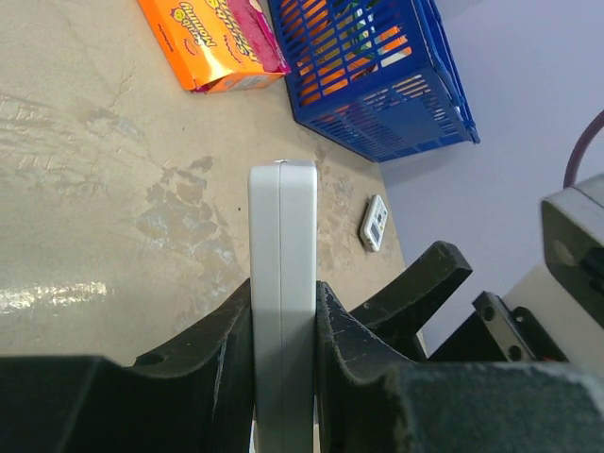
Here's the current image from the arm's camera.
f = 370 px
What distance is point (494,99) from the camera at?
74.3 centimetres
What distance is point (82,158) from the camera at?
24.7 centimetres
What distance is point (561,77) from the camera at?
68.2 centimetres
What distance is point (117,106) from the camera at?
28.2 centimetres
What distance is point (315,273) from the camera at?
10.8 centimetres
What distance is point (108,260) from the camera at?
24.3 centimetres
